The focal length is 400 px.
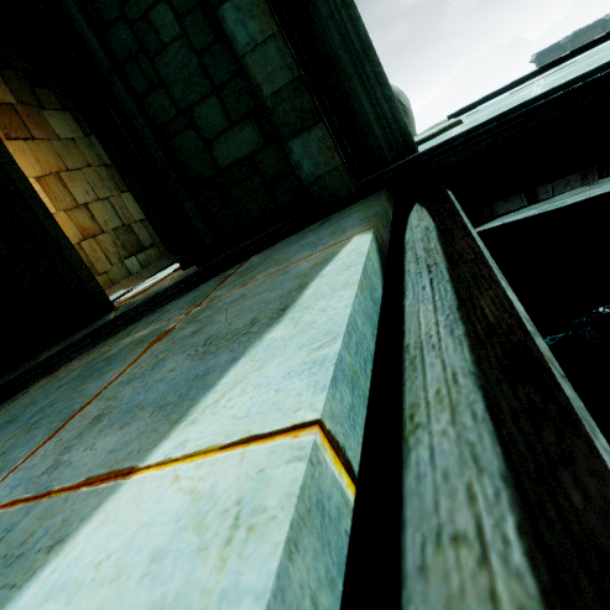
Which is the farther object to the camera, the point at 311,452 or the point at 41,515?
the point at 41,515

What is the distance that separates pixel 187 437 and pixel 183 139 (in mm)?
3432

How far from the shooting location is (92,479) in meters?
1.09

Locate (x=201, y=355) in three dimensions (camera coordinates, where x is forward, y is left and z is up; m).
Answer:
(1.64, 0.43, -0.21)

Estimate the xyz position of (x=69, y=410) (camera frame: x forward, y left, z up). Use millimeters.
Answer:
(1907, 1141, -507)

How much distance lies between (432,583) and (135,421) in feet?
3.40

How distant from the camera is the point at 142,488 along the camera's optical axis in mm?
915

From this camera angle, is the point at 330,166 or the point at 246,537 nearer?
the point at 246,537

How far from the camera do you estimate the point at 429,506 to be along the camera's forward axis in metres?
0.73

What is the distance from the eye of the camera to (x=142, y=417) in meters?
1.32

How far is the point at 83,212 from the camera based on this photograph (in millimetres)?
8185

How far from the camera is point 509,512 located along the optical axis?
0.65 m

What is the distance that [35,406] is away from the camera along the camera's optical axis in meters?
2.42

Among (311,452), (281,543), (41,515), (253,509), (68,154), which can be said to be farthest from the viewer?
(68,154)

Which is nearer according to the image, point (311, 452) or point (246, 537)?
point (246, 537)

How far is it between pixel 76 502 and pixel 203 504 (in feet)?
1.59

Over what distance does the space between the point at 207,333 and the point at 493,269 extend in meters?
1.28

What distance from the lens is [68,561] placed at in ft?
2.63

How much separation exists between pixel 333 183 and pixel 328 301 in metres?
2.36

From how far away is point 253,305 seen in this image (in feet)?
6.51

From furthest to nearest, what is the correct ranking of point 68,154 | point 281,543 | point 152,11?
point 68,154, point 152,11, point 281,543

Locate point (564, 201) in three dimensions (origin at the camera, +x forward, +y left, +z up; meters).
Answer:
(2.29, -1.48, 0.60)

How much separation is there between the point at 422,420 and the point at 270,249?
112 inches
